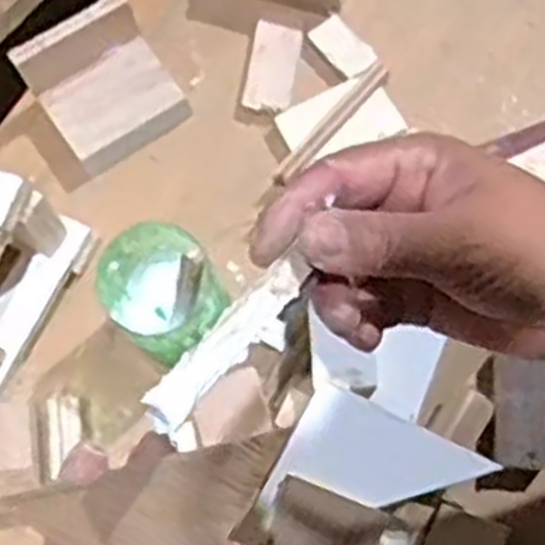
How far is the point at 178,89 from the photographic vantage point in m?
0.58

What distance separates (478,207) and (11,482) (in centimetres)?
31.1

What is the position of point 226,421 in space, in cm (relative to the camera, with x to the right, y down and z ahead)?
(-2.4, 7.9, 52.2)

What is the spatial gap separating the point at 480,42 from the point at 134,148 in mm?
215

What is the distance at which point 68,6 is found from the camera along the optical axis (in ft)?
2.32

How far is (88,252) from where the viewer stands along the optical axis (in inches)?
22.37

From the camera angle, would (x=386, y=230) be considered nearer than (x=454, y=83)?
Yes

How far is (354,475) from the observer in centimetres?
48.9

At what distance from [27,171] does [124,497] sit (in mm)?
331

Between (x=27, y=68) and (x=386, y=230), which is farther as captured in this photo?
(x=27, y=68)

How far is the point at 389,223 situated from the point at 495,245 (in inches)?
1.40

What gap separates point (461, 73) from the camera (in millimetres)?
583

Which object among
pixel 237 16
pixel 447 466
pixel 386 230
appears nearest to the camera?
pixel 386 230

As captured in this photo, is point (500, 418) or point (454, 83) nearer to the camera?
point (500, 418)

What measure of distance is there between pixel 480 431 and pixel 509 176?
209 millimetres

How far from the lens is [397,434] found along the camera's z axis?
1.608 ft

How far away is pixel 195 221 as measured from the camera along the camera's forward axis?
58.4 centimetres

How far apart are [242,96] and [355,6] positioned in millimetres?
86

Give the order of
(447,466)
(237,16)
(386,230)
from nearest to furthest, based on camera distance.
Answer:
1. (386,230)
2. (447,466)
3. (237,16)

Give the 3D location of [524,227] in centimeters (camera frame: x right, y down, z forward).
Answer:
(8.5, -1.5, 32.4)

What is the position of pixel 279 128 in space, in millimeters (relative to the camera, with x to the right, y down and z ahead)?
(5, -84, 582)

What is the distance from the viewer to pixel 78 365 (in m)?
0.55

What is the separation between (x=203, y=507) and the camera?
0.30 metres
